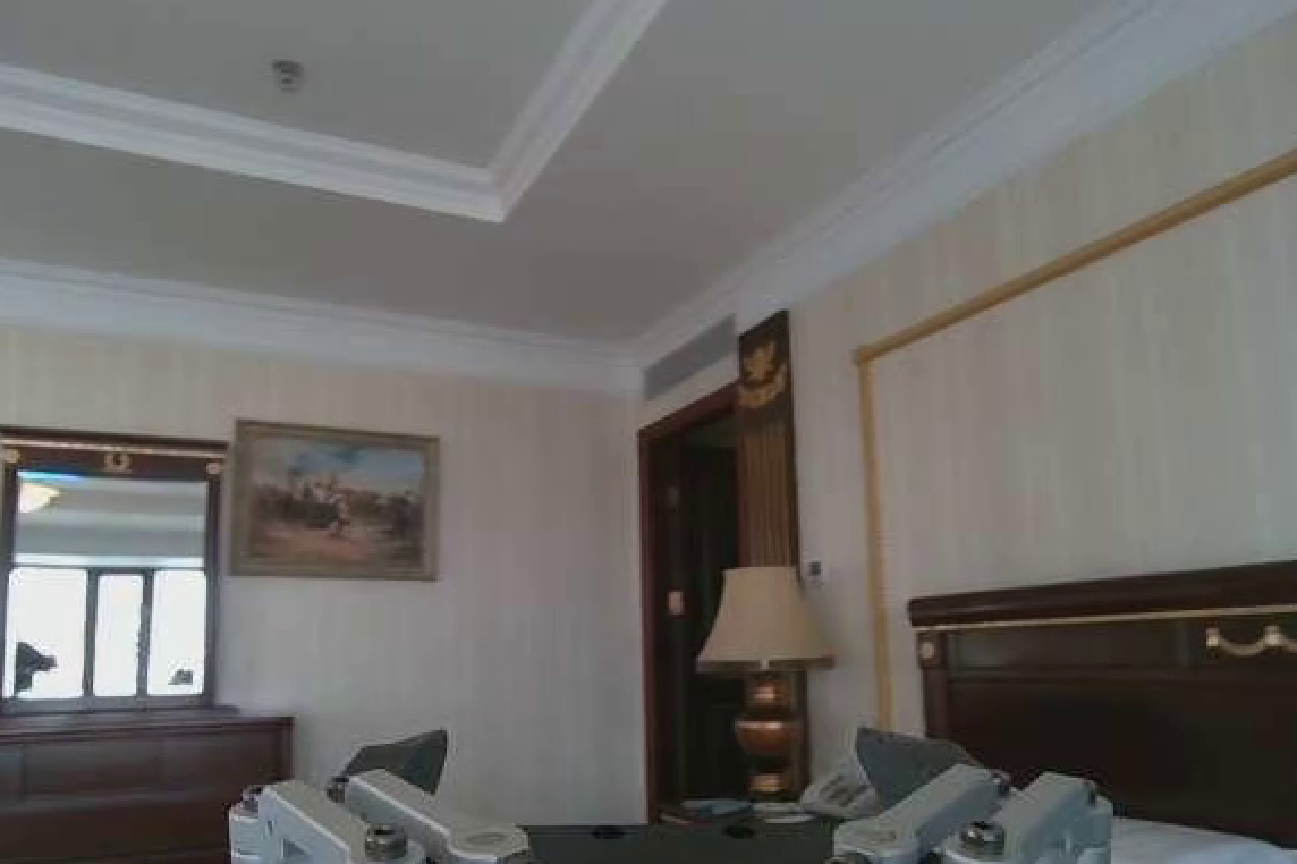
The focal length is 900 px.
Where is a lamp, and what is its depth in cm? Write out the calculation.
Location: (763, 645)
Endpoints: (727, 571), (797, 739)
Size in the image = √((797 − 727)² + (739 − 571)²) = 182 px
Physical size ≈ 58.2 cm
Depth = focal length × physical size / size in the image = 900 × 58.2 / 182 = 287.8 cm
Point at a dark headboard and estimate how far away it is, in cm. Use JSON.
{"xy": [1148, 670], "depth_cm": 196.8}
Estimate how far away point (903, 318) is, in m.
2.723
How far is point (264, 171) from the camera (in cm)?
265.0
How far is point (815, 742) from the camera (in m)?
3.079
